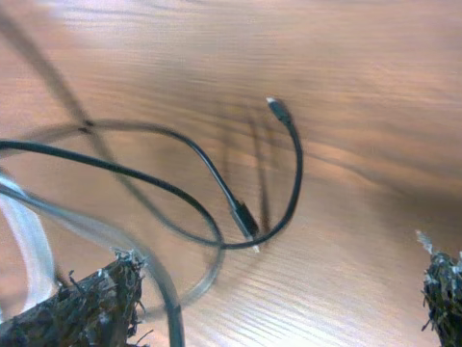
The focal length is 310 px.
Input: Do you need to move left to be aligned with the small plug at pixel <241, 213>? Answer in JSON.
Output: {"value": true}
Input: What advance is still needed to bring the fingertips level with the small plug at pixel <241, 213>, in cm? Answer in JSON.
Output: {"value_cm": 16.6}
